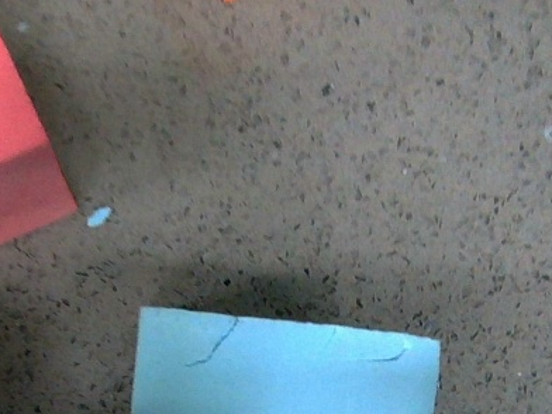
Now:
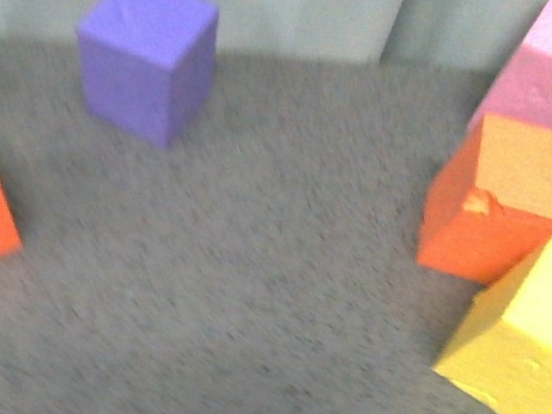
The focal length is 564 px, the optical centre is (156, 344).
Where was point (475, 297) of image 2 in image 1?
out of view
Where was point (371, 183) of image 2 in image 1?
out of view
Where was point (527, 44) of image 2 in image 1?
out of view
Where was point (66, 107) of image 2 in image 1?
out of view
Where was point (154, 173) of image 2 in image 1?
out of view
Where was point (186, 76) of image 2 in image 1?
out of view
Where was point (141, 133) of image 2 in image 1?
out of view
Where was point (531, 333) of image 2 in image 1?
out of view
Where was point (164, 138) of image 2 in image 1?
out of view
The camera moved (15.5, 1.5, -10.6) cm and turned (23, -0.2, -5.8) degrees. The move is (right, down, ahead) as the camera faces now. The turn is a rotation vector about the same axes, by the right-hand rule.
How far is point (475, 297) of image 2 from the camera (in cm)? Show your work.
Match in image 1: out of view, so can't triangulate
Estimated depth ≈ 31.5 cm
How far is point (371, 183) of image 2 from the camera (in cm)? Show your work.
Match in image 1: out of view, so can't triangulate
Estimated depth ≈ 35.2 cm
